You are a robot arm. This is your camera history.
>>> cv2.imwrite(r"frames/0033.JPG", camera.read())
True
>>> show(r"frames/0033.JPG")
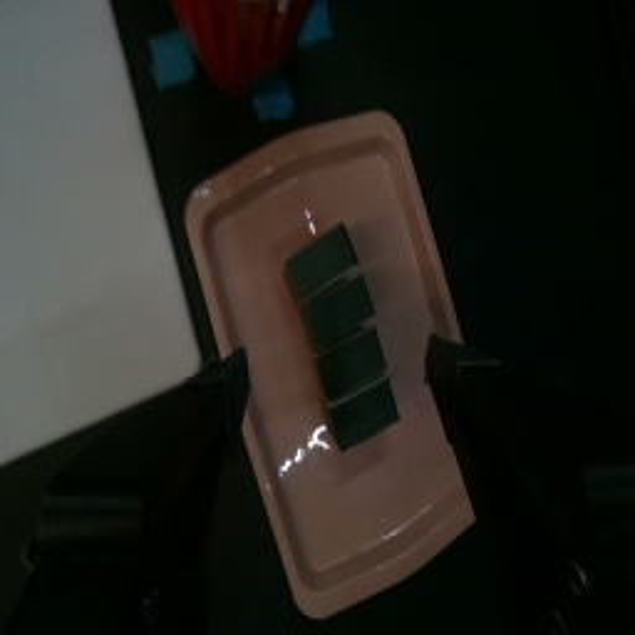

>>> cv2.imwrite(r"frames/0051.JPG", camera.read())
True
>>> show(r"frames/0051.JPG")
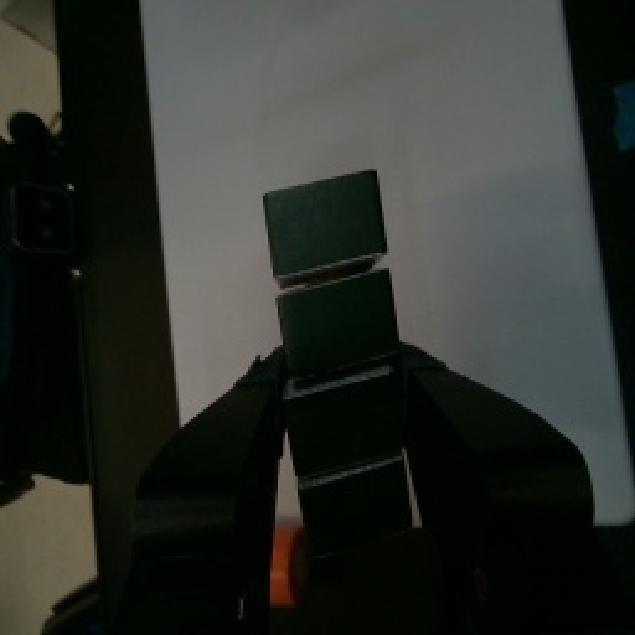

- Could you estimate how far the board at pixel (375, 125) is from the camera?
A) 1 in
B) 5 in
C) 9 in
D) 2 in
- C)
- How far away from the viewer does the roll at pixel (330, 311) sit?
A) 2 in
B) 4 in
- B)
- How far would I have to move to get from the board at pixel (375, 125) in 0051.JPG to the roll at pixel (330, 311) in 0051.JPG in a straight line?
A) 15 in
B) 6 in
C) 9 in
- B)
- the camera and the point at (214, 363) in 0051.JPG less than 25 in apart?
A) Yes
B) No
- A)
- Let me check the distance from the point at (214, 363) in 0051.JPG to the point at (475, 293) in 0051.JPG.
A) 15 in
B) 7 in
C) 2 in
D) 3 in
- B)
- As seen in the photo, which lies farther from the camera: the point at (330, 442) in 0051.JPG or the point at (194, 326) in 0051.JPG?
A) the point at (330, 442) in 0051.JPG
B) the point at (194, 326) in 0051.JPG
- B)
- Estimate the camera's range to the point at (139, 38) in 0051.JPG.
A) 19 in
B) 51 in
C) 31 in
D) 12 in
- D)
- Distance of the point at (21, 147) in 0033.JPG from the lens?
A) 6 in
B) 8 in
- B)
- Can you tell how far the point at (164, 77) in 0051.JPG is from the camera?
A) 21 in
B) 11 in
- B)
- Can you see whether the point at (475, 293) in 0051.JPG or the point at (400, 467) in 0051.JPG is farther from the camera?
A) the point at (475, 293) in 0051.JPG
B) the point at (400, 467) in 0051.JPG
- A)
